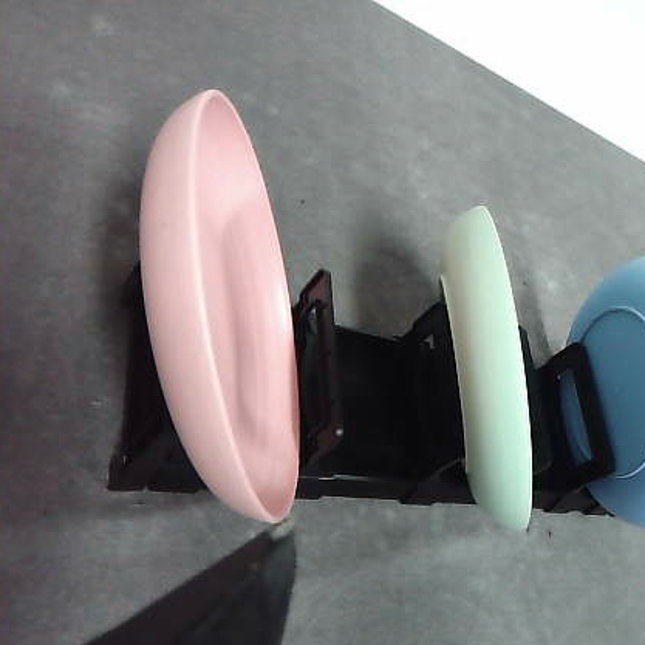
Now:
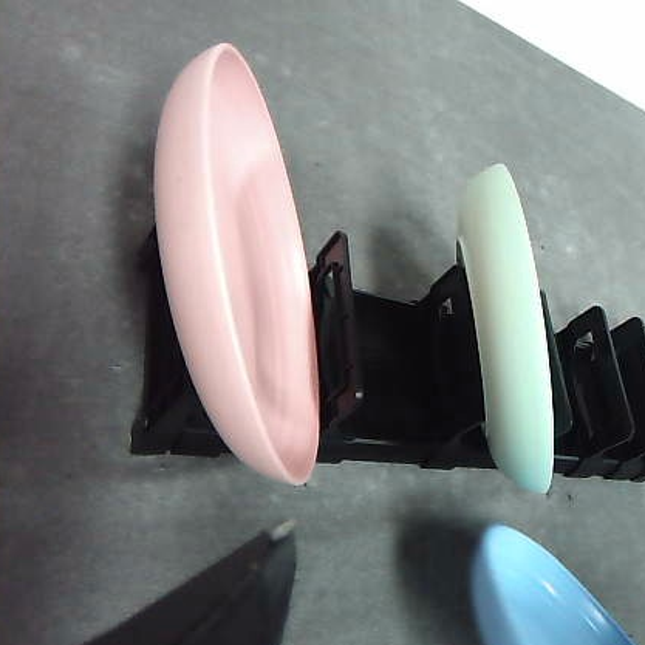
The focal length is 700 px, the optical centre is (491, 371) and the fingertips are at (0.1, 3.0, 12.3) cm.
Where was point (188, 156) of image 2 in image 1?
[174, 200]
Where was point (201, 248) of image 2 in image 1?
[185, 290]
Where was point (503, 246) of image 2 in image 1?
[484, 284]
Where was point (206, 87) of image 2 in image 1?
[193, 134]
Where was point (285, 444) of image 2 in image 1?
[263, 480]
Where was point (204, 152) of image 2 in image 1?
[191, 197]
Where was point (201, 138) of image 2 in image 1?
[188, 184]
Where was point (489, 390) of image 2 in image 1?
[469, 425]
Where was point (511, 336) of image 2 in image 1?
[491, 371]
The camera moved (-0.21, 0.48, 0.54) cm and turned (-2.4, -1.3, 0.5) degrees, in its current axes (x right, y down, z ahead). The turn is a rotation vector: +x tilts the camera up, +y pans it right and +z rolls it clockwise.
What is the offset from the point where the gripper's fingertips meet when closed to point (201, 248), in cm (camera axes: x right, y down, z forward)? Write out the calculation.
In image 1: (185, 290)
Lens distortion: small
Without the rotation = (185, 290) rotated by (2.4, 1.3, -0.5) degrees = (201, 264)
Shift in y = 264 - 248 = 16 px
Pixels from centre = 264 - 371 = -107 px
Depth = (focal length * move down - pixels from centre * move ahead) / shift = (700 * 0.48 - (-107) * 0.54) / 16 = (336 - (-57.78)) / 16 = 393.78 / 16 = 24.6 cm
Right of the camera = (x - centre x) * depth / focal length = (201 - 491) * 24.6 / 700 = -10.2 cm
Down from the camera = (y - centre y) * depth / focal length = (248 - 371) * 24.6 / 700 = -4.3 cm
Offset = (right, down, depth) - fingertips = (-10.2, -4.3, 24.6) - (0.1, 3.0, 12.3) = (-10.3, -7.3, 12.3) cm
Between the fingers? no
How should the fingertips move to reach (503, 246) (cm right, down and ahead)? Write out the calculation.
In image 1: (484, 284)
Lens distortion: small
Without the rotation = (484, 284) rotated by (2.4, 1.3, -0.5) degrees = (499, 254)
Shift in y = 254 - 246 = 8 px, too small to triangulate
Depth by eye: about 35.2 cm
Right of the camera = (x - centre x) * depth / focal length = (503 - 491) * 35.2 / 700 = 0.6 cm
Down from the camera = (y - centre y) * depth / focal length = (246 - 371) * 35.2 / 700 = -6.3 cm
Offset = (right, down, depth) - fingertips = (0.6, -6.3, 35.2) - (0.1, 3.0, 12.3) = (0.5, -9.3, 22.9) cm
Between the fingers? no
